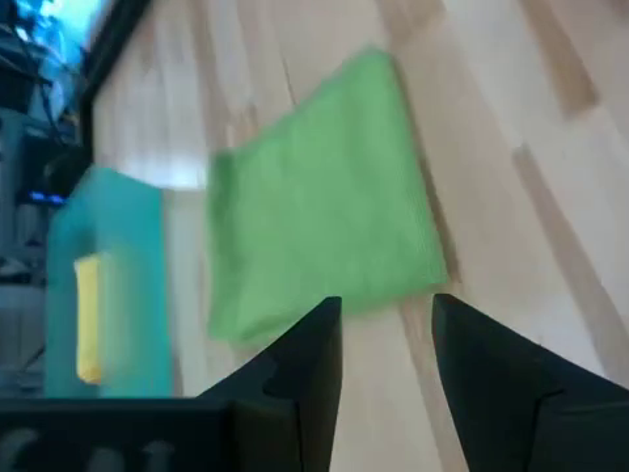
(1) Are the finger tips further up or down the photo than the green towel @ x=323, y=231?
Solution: down
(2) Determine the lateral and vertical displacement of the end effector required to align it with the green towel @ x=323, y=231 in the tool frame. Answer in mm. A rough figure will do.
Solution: 26 millimeters left, 35 millimeters down
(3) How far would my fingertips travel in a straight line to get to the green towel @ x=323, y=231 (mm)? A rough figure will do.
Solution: 175 millimeters
